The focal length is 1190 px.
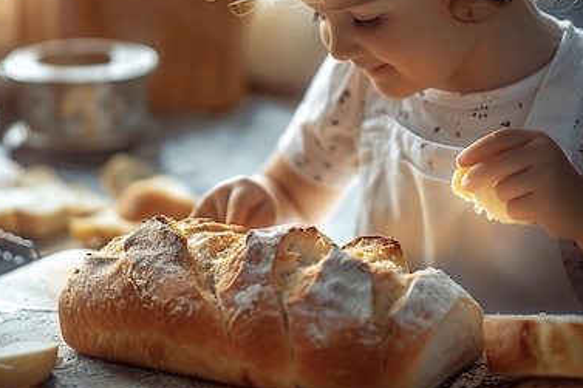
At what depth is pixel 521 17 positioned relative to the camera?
3.84 feet

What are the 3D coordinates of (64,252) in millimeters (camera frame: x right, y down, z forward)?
(-237, 61, 1237)

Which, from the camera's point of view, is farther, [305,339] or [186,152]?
[186,152]

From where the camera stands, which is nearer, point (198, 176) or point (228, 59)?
point (198, 176)

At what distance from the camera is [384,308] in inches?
35.5

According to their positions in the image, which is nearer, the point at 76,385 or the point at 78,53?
the point at 76,385

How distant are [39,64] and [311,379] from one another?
1069 millimetres

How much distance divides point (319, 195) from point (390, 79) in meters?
0.32

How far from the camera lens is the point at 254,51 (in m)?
2.15

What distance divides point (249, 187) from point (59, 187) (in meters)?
0.41

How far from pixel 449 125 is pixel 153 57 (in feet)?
2.42

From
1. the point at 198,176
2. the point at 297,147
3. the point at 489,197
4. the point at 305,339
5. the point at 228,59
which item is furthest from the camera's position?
the point at 228,59

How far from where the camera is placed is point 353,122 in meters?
1.35

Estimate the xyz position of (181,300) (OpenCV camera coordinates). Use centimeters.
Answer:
(-9, 8, 94)

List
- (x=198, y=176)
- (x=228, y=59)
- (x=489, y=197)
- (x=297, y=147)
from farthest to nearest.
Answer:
(x=228, y=59), (x=198, y=176), (x=297, y=147), (x=489, y=197)

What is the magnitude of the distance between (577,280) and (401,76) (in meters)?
0.29

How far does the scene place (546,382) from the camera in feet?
2.91

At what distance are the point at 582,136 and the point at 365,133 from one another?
0.27 meters

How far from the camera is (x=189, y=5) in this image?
200 cm

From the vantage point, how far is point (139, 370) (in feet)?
3.14

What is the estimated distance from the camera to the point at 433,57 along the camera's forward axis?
108cm

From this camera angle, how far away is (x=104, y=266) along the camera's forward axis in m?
1.00

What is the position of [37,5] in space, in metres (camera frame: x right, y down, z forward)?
(-0.43, -0.32, 2.00)
